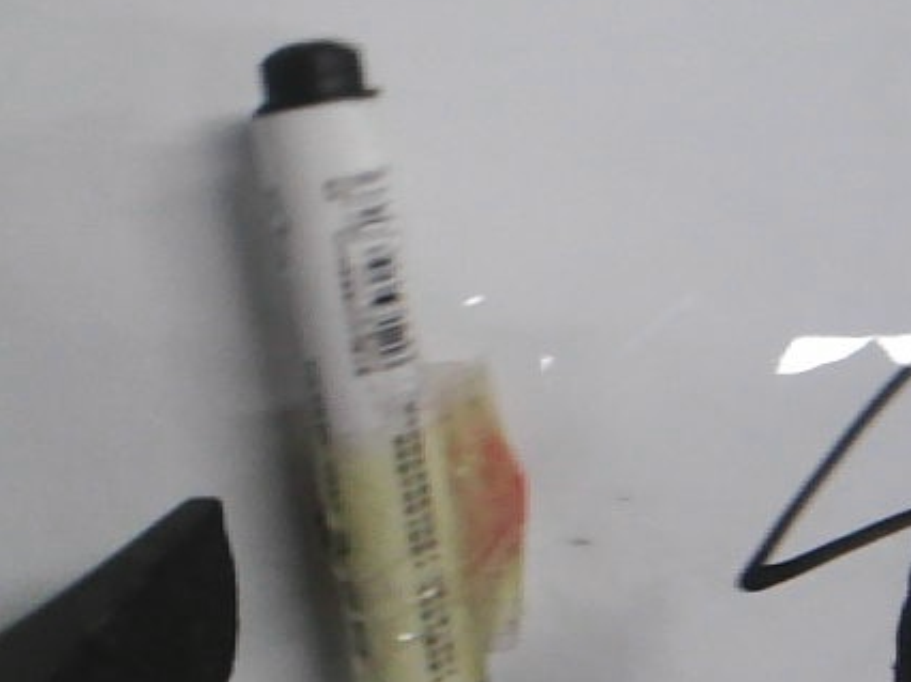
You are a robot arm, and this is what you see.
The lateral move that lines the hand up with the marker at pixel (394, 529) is 23 millimeters to the left.
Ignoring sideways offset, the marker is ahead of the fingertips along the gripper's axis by 21 millimeters.
